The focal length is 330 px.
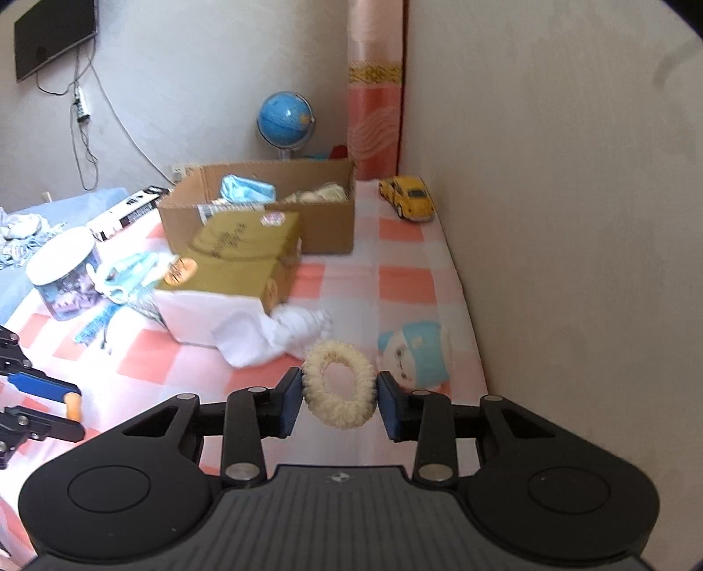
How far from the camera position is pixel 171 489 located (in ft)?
0.15

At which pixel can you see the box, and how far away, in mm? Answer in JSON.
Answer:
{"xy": [316, 219], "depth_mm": 326}

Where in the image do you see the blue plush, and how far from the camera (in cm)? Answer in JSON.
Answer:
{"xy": [415, 357], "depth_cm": 20.3}

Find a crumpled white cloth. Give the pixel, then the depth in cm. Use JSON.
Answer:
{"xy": [281, 336], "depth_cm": 21.2}

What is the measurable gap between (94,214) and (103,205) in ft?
0.13

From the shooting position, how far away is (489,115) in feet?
0.77

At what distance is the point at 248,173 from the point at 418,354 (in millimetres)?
358

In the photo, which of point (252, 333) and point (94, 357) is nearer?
point (252, 333)

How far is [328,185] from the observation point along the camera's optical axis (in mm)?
432

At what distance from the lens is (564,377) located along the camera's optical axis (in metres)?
0.14

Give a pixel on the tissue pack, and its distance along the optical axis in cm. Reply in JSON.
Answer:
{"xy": [237, 272], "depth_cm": 23.7}

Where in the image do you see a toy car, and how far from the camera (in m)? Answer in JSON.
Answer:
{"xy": [408, 195], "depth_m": 0.414}

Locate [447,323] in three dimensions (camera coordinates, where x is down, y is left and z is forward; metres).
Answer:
(0.020, -0.093, 0.279)

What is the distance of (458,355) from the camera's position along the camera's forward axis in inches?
9.90

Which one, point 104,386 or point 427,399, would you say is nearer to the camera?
point 427,399

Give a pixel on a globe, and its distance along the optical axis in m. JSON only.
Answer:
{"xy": [286, 118], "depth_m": 0.989}

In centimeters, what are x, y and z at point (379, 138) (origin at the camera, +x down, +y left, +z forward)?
(-45.4, -10.2, 83.3)

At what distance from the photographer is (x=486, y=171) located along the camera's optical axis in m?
0.26

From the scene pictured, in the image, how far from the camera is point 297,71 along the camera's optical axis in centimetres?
103.0

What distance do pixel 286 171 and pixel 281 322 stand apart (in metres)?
0.28

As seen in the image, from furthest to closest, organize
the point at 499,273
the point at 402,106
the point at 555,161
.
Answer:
the point at 402,106 > the point at 499,273 > the point at 555,161

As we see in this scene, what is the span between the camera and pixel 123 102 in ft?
3.42

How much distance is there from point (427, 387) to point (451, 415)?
130mm
